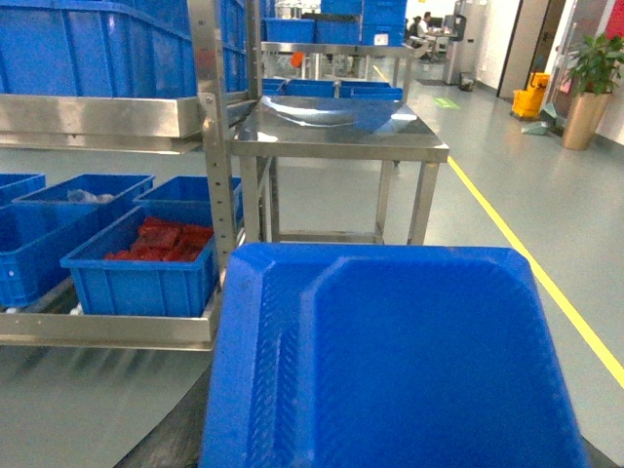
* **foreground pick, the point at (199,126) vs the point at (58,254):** The point at (199,126).
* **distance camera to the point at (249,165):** 101.0 cm.
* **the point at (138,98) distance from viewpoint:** 73.3 cm.
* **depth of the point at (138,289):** 101.4 cm.
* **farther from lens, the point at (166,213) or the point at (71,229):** The point at (166,213).
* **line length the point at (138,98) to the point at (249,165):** 32.6 cm.
